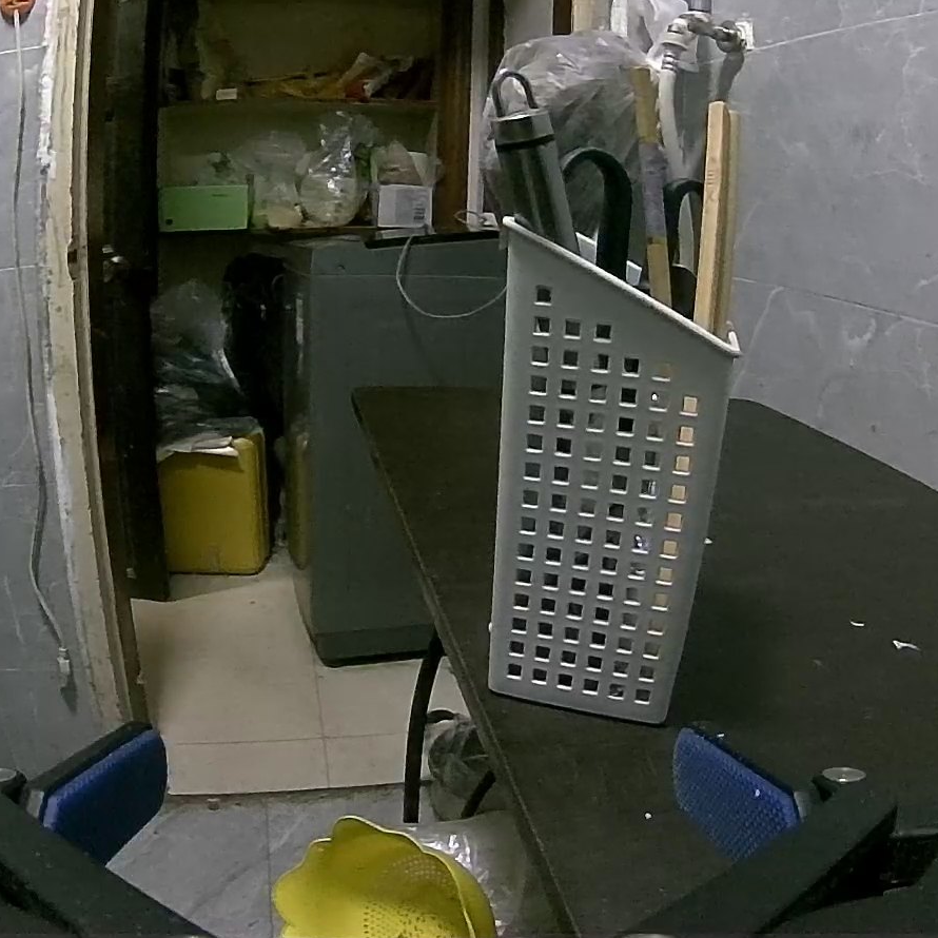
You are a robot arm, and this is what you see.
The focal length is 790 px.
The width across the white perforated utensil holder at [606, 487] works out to 76 mm.
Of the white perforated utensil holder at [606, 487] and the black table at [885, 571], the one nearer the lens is the white perforated utensil holder.
